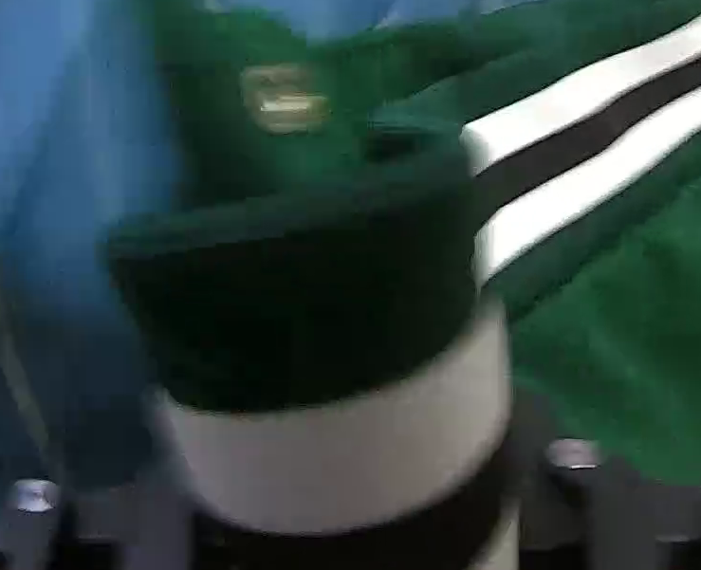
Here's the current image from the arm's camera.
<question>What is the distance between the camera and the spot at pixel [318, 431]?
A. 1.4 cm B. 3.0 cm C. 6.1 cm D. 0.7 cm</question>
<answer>C</answer>
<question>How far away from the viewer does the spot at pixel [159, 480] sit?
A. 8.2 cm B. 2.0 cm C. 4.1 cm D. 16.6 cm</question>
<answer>A</answer>
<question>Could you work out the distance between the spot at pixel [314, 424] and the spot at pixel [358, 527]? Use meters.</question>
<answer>0.014 m</answer>
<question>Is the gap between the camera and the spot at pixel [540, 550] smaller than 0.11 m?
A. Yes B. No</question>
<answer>A</answer>
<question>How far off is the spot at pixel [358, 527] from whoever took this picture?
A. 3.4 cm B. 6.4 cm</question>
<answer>B</answer>
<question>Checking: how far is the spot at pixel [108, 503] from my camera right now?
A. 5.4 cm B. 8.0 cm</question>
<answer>B</answer>
